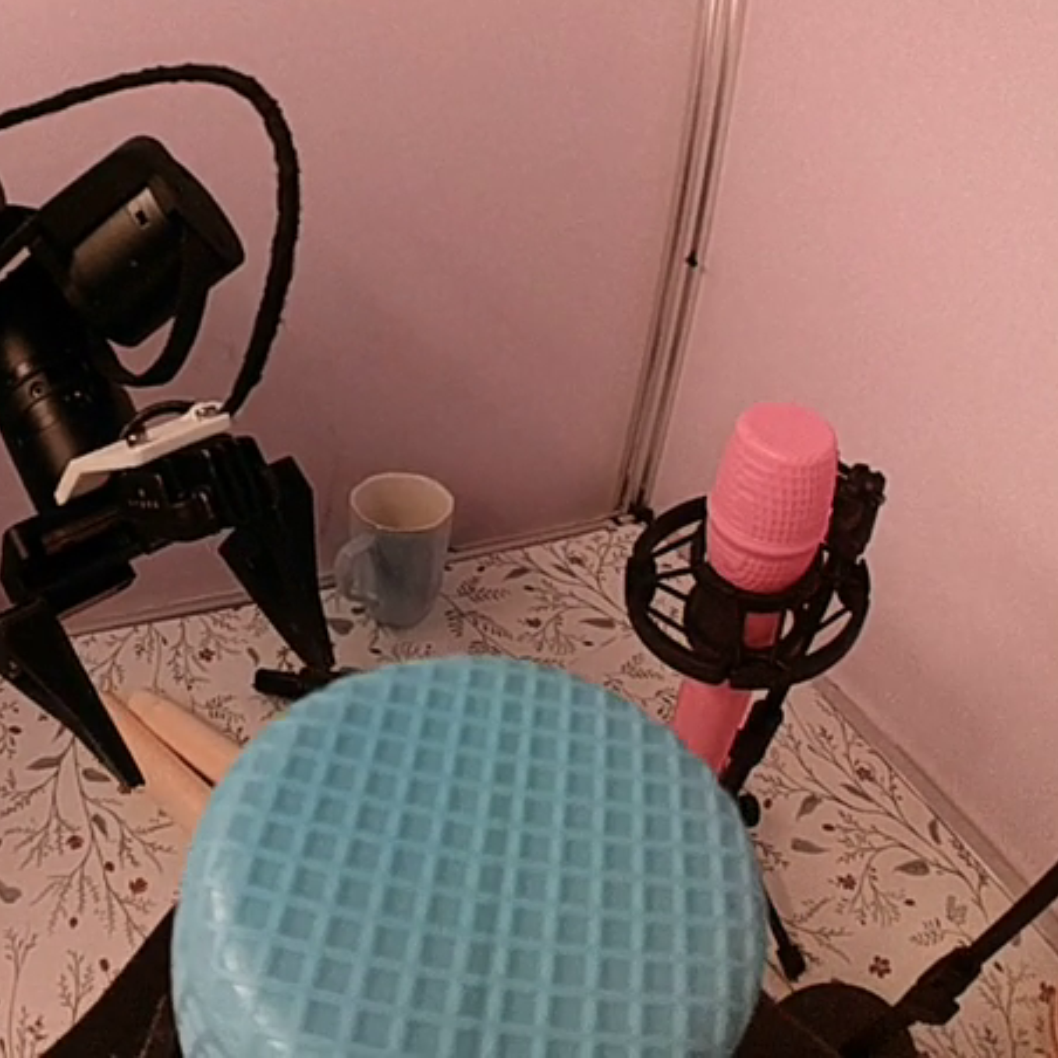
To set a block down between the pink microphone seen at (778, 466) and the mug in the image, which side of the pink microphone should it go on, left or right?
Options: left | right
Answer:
left
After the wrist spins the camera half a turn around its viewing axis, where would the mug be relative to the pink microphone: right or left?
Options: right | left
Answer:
right
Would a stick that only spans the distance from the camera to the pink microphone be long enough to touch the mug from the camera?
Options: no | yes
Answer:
no
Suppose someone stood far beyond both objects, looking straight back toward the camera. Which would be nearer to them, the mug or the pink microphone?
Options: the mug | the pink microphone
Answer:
the mug
